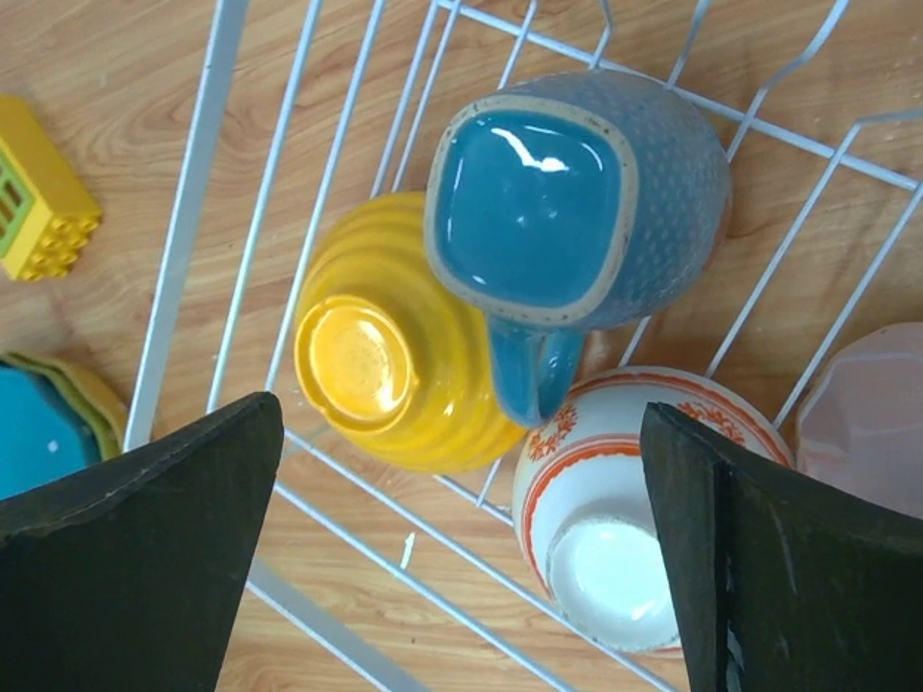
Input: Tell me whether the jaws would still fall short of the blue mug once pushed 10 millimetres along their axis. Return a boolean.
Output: True
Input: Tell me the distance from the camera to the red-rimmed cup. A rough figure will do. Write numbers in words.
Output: Two hundred four millimetres
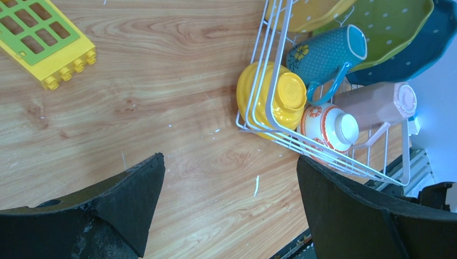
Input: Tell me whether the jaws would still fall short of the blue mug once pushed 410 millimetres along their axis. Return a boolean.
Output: False
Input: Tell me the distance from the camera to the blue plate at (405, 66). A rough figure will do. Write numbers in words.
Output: Four hundred fifteen millimetres
